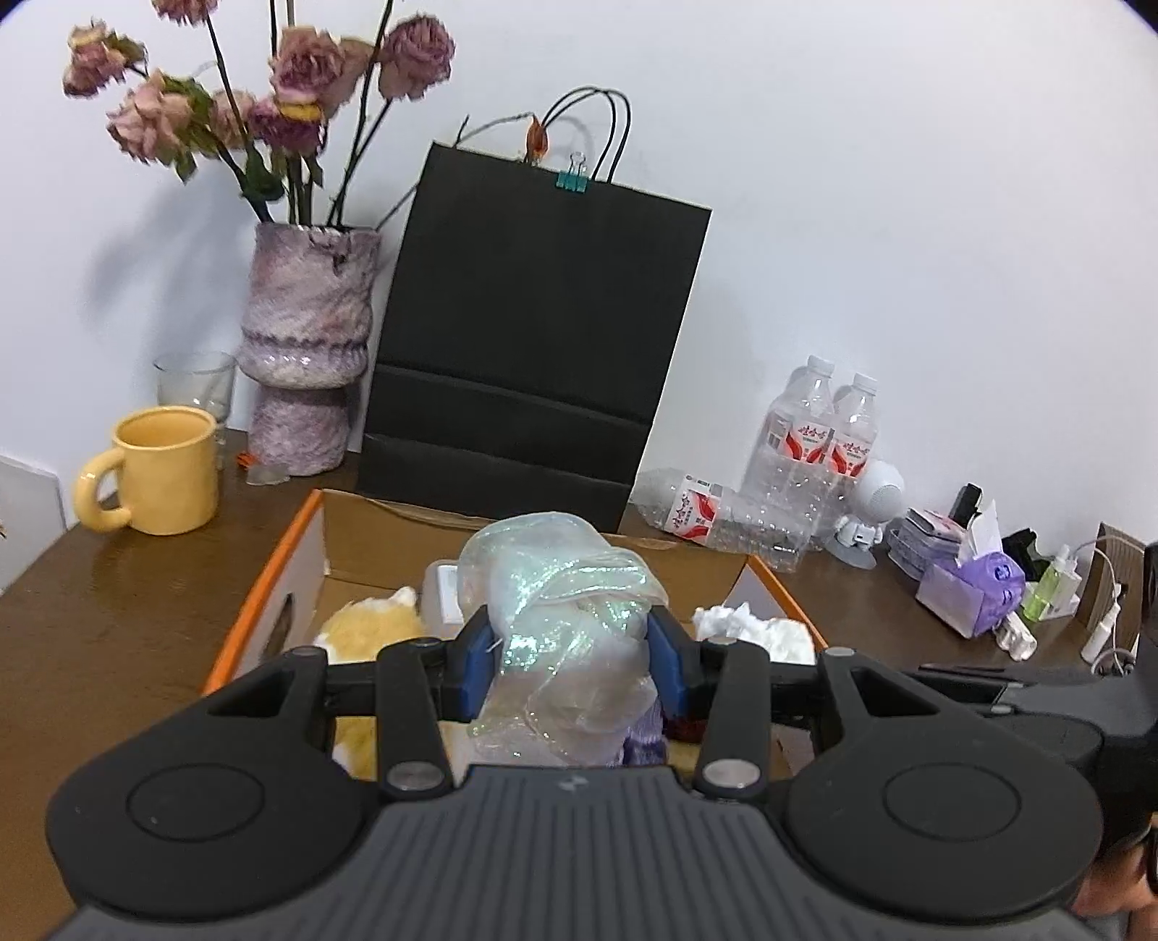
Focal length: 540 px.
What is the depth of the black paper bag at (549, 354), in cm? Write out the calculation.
True size ≈ 25.1 cm
Opposite edges: (384, 314), (665, 382)
Size in the image = √((665 − 384)² + (382 − 314)²) = 289 px
Depth = focal length × true size ÷ size in the image = 540 × 25.1 ÷ 289 = 46.9 cm
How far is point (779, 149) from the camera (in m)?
0.486
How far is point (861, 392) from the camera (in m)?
0.574
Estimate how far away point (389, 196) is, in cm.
47.8
